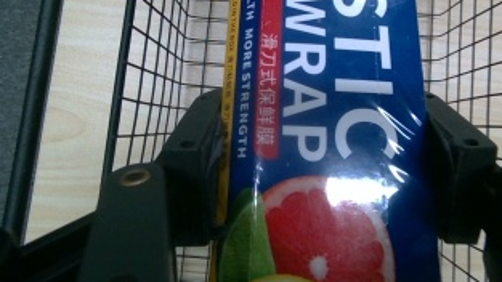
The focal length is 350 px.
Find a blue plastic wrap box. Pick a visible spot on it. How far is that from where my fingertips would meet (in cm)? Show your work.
Where the fingertips would meet: at (312, 111), depth ~ 11.2 cm
Blue plastic wrap box: at (326, 77), depth ~ 8.2 cm
Forward = object depth - fingertip depth = 8.2 - 11.2 = -3.0 cm
Right of the fingertips ~ 0.0 cm
Down from the fingertips ~ -1.0 cm
Total distance = sqrt(forward**2 + right**2 + down**2) = sqrt((-3.0)**2 + 0.0**2 + (-1.0)**2) = 3.2 cm
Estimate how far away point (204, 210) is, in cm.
7.3
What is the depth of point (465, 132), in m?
0.08
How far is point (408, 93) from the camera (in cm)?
8.2
